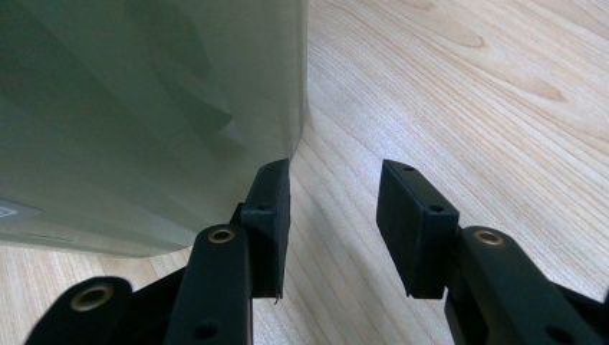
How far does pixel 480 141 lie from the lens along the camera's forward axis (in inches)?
6.08

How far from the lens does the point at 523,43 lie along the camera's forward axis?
17.8 cm

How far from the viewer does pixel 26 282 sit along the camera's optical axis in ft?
0.474

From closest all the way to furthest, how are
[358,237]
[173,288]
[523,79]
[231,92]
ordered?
[173,288] → [231,92] → [358,237] → [523,79]

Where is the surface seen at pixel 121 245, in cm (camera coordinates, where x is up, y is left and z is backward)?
(-2.7, 6.8, -11.7)

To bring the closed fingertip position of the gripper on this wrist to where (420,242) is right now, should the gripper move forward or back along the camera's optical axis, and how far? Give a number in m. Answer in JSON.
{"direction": "back", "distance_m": 0.038}

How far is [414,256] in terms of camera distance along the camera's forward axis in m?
0.077

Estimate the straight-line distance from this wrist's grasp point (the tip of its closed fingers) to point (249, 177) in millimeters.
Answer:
32

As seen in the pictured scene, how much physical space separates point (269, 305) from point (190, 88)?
9.5 centimetres

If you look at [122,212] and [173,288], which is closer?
[173,288]

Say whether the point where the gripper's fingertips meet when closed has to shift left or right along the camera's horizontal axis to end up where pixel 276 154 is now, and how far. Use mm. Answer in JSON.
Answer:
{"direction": "left", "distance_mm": 20}

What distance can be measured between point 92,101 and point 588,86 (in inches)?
8.58

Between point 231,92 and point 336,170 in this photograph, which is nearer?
point 231,92

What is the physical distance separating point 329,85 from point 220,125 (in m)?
0.096

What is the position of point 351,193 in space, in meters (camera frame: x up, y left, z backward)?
(-0.010, -0.023, -0.149)

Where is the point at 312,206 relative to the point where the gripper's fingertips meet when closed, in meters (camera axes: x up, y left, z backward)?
(-0.007, 0.005, -0.036)

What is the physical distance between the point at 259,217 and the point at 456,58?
0.162m

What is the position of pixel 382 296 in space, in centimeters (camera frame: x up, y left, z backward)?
(-5.1, -3.3, -12.9)

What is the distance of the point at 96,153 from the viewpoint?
71 millimetres

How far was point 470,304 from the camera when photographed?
65 mm

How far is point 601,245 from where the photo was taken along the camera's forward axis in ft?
0.424

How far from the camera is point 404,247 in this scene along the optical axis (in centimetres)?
8.3

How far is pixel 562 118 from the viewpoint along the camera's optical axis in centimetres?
15.6

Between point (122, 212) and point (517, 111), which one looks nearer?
point (122, 212)

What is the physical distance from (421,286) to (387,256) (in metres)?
0.057

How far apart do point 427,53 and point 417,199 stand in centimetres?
13.6

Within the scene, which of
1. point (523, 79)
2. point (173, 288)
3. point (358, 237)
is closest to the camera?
point (173, 288)
